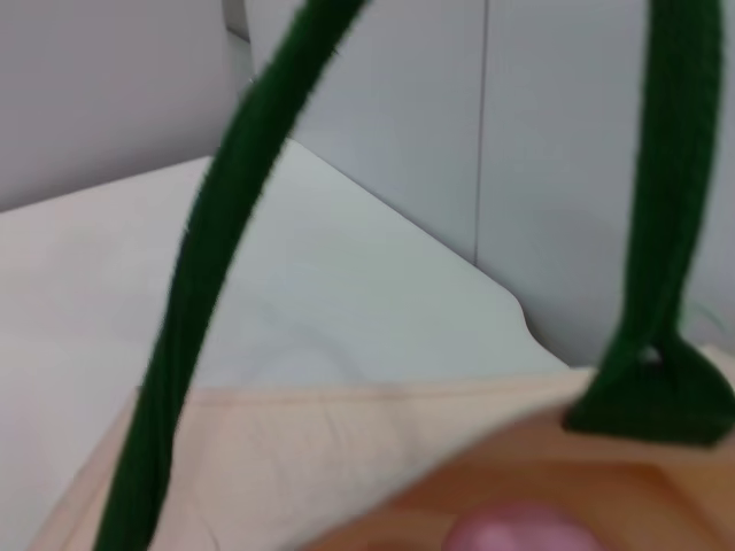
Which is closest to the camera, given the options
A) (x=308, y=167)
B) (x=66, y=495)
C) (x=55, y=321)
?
(x=66, y=495)

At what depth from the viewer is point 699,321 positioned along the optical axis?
394mm

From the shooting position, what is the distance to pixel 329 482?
358mm

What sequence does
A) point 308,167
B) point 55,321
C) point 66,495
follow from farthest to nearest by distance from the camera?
point 308,167
point 55,321
point 66,495

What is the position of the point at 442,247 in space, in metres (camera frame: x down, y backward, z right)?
(-0.025, -0.580, 0.056)

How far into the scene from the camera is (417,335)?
0.49 meters

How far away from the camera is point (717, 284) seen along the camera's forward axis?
37.7 cm

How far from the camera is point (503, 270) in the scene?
0.53 meters

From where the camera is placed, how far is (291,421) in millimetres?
396

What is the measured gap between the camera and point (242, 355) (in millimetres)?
484

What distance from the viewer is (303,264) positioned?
22.64 inches

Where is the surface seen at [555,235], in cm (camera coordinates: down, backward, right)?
(-2.8, -46.7, 12.1)

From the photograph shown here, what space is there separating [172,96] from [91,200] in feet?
0.51

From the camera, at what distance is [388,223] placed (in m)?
0.62

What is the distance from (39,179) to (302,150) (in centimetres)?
27.2

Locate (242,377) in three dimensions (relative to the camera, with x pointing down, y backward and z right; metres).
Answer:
(0.067, -0.465, -0.089)

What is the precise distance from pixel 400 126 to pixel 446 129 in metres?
0.07

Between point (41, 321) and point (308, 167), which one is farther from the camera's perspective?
point (308, 167)

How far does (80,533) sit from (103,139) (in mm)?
499

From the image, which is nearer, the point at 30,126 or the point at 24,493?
the point at 24,493

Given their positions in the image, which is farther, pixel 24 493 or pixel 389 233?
pixel 389 233

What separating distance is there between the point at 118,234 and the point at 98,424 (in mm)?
246

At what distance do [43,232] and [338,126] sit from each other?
0.967ft
